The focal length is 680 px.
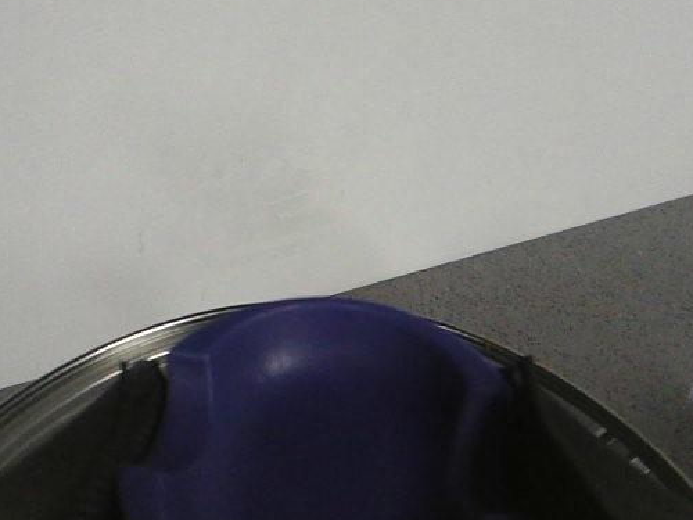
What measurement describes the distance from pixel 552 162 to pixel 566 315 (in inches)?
4.57

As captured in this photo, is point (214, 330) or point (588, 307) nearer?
point (214, 330)

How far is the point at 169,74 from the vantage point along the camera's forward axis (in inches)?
13.14

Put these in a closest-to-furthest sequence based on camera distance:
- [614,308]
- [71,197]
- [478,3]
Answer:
[71,197], [478,3], [614,308]

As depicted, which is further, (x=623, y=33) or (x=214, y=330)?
(x=623, y=33)

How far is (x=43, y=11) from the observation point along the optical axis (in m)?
0.294

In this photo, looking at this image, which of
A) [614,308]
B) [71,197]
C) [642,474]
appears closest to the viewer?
[642,474]

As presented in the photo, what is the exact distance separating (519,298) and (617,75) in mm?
176

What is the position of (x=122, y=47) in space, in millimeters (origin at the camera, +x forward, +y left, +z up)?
(317, 106, 100)

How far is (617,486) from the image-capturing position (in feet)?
0.268

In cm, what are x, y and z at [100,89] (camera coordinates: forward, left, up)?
(32.2, 11.8, 8.2)

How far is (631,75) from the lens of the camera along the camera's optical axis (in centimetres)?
49.1

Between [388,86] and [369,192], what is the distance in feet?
0.222

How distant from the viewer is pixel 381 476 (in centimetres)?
11.1

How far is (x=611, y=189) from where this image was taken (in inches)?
21.30

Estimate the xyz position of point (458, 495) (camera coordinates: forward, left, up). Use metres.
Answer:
(0.106, -0.017, -0.035)

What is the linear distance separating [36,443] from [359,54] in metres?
0.280

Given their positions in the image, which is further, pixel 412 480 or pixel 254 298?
pixel 254 298

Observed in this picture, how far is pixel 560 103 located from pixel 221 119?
245 mm

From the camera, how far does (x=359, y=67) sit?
1.258 ft

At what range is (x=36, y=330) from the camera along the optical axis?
1.215 feet

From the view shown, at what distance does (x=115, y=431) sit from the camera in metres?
0.090

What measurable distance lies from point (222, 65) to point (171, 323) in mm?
190
